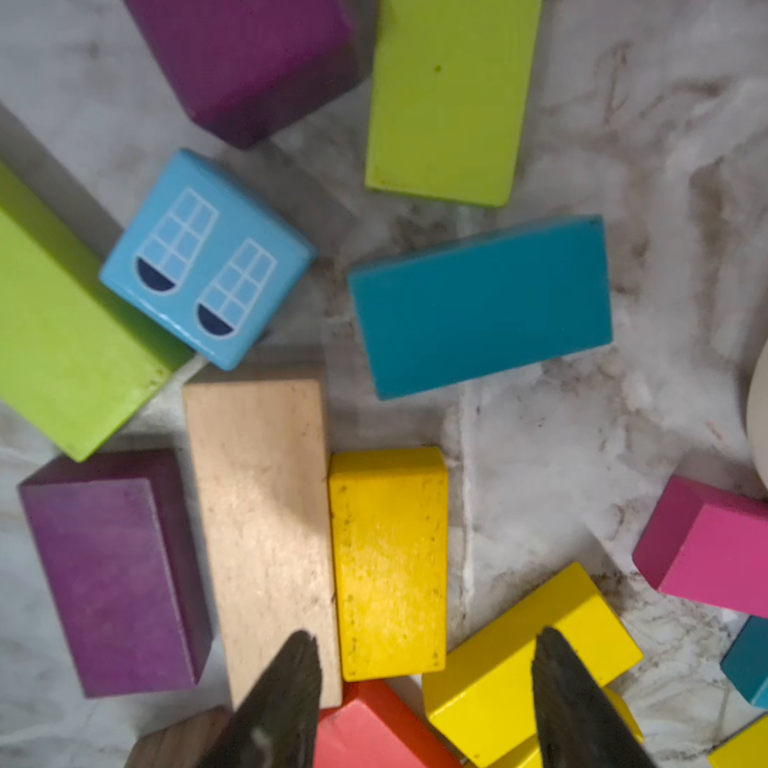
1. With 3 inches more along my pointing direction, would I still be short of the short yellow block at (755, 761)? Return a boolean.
false
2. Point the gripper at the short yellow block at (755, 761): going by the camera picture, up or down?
down
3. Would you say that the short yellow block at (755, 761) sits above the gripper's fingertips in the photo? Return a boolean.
false
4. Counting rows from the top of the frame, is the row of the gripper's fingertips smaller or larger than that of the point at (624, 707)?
smaller
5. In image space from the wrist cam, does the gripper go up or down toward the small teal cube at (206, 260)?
up
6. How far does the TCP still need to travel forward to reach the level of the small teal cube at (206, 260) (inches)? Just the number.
1.0
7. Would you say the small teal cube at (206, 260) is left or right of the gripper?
left
